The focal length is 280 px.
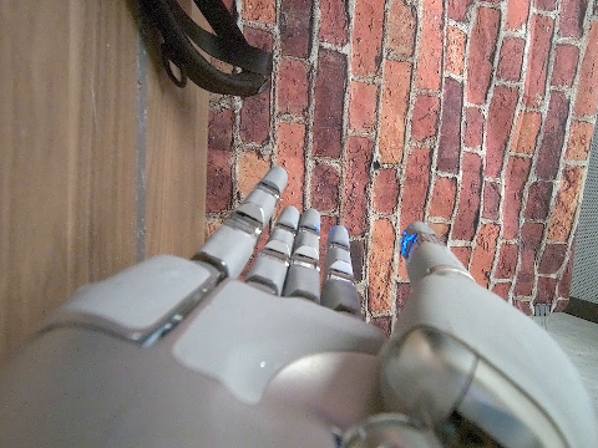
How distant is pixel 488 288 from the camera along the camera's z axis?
642 millimetres

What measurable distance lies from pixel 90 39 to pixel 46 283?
0.452 feet

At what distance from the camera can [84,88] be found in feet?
0.609

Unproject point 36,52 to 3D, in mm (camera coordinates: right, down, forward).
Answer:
(-125, -76, 151)

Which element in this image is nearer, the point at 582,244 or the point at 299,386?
the point at 299,386

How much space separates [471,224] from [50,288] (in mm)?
701

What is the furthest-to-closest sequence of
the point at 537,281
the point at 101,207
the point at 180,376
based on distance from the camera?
the point at 537,281 → the point at 101,207 → the point at 180,376

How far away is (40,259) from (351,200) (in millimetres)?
484

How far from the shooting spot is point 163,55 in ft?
0.963

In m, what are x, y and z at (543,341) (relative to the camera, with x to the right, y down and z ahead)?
(0.054, 0.024, 0.054)

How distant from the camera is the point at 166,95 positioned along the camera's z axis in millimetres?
314

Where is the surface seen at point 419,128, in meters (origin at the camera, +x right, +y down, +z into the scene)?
(0.256, -0.186, 0.565)

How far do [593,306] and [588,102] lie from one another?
977mm

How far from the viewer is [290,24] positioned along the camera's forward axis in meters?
0.524

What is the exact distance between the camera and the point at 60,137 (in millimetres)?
168

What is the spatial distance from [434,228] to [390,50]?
0.357 metres

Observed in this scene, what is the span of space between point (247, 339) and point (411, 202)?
589 millimetres

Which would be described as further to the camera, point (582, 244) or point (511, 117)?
point (582, 244)

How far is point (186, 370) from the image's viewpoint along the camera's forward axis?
0.183ft

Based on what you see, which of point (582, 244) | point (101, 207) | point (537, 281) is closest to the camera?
point (101, 207)

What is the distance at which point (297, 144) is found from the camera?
0.549 m

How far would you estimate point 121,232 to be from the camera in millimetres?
234

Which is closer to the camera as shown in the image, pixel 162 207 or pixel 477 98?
pixel 162 207
